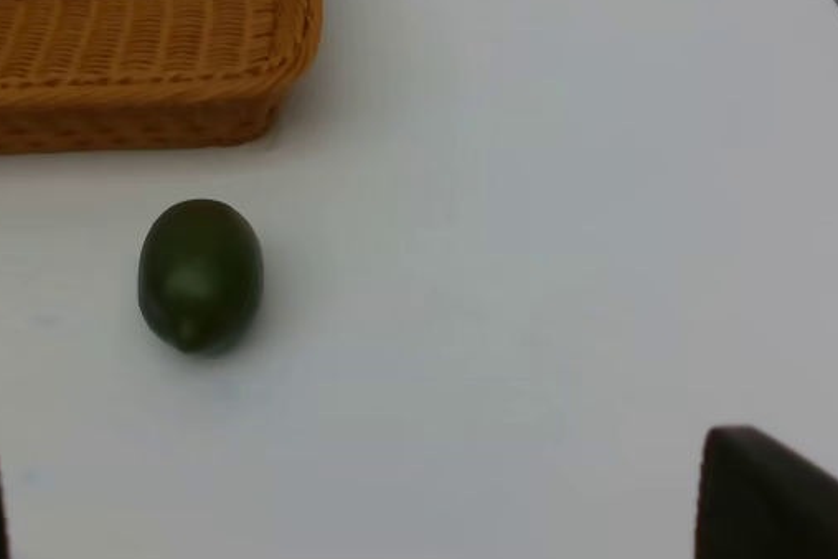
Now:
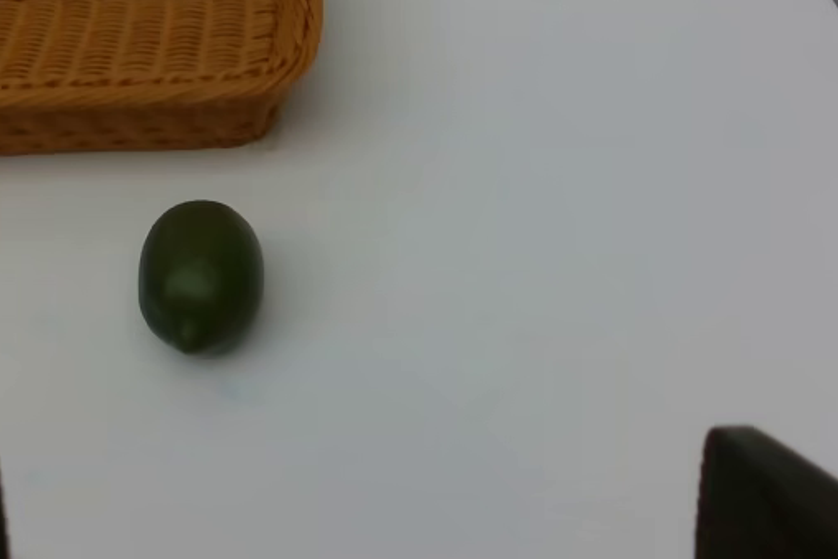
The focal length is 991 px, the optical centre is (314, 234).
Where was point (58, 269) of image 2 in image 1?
[57, 268]
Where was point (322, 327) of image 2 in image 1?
[322, 326]
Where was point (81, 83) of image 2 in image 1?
[81, 82]
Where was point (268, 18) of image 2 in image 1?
[267, 17]
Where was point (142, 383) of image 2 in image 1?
[142, 382]
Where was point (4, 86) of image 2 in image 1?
[3, 85]
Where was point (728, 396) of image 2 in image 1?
[729, 395]
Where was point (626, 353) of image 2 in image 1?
[626, 352]
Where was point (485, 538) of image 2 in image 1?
[486, 538]
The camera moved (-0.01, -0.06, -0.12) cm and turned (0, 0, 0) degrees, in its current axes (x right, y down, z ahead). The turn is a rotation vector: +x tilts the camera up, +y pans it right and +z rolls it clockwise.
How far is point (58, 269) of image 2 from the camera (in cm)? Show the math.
Same point in image 1: (57, 268)
Lens distortion: small
With the camera's turn undone = (57, 268) rotated by (0, 0, 0) degrees = (57, 268)
Parallax in x = 57 - 58 = -1 px, too small to triangulate
Estimated depth ≈ 49.3 cm
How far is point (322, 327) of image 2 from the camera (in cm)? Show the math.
Same point in image 1: (322, 326)
Lens distortion: small
With the camera's turn undone = (322, 326) rotated by (0, 0, 0) degrees = (322, 326)
Parallax in y = 326 - 327 = -1 px, too small to triangulate
Estimated depth ≈ 45.4 cm
